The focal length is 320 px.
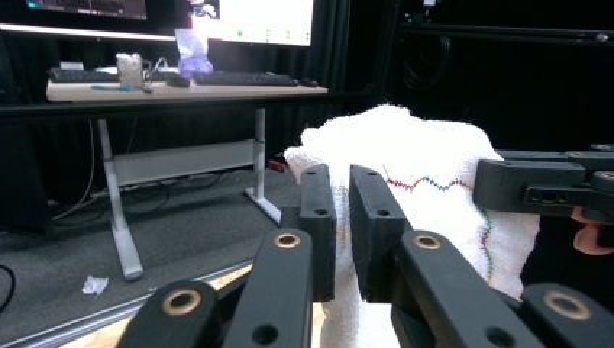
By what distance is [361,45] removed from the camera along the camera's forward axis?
4.551 ft

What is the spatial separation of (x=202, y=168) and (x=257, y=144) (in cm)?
32.5

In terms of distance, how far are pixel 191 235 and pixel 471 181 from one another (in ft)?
5.158

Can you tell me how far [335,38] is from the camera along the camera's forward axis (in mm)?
2205

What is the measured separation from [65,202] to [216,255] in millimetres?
916

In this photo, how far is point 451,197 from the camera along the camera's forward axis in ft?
0.457

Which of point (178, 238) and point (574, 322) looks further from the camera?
point (178, 238)

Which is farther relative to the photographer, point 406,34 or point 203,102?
point 406,34

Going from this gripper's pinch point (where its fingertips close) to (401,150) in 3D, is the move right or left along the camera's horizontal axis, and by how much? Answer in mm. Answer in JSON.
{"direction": "right", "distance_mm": 31}

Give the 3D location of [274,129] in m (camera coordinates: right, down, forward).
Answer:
(-0.243, -0.328, 2.315)

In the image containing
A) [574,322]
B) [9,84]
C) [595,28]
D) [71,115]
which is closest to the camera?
[574,322]

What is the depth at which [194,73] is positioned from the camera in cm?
127.0

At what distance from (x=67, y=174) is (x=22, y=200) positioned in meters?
0.441

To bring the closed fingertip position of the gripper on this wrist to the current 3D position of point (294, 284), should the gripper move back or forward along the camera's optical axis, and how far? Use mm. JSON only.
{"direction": "back", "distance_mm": 56}

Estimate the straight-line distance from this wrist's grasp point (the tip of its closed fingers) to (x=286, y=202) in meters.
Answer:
1.850

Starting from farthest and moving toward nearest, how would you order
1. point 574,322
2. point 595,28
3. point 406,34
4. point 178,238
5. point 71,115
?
point 178,238, point 406,34, point 595,28, point 71,115, point 574,322

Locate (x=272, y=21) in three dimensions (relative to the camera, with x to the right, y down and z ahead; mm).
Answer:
(-162, -718, 1468)

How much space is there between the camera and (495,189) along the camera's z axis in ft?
0.439

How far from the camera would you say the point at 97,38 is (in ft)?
4.029

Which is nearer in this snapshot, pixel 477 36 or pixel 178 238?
pixel 477 36

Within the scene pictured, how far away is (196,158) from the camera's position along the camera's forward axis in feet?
5.348

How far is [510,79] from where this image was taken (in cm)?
106.7

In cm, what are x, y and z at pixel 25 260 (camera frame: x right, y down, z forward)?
(-117.8, 35.8, 130.4)

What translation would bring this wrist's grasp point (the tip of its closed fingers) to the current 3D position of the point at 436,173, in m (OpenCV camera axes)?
(0.048, -0.008, 0.027)

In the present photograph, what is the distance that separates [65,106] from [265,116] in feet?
4.915

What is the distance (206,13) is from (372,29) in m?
0.713

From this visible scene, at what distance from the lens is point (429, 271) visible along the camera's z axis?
0.198 feet
